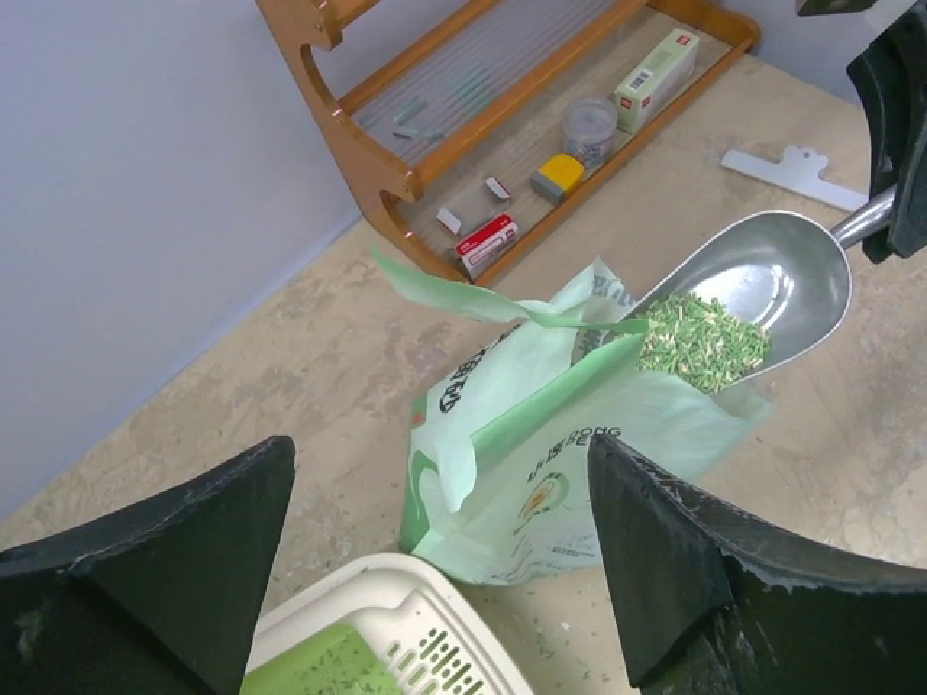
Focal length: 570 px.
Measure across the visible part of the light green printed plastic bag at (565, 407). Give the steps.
True span ~ 22.0 cm
Edge pixels: (414, 421), (754, 391)
Span in the image = sqrt((754 - 414)**2 + (421 - 391)**2) = 341 px
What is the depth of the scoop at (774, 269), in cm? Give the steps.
True span ~ 7.8 cm
Edge pixels: (737, 222), (827, 335)
Span in the image = sqrt((827 - 737)**2 + (335 - 222)**2) = 144 px
Depth = focal length * true span / span in the image = 570 * 7.8 / 144 = 30.9 cm
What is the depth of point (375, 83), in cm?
54.6
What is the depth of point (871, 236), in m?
0.32
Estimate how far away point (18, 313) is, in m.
0.49
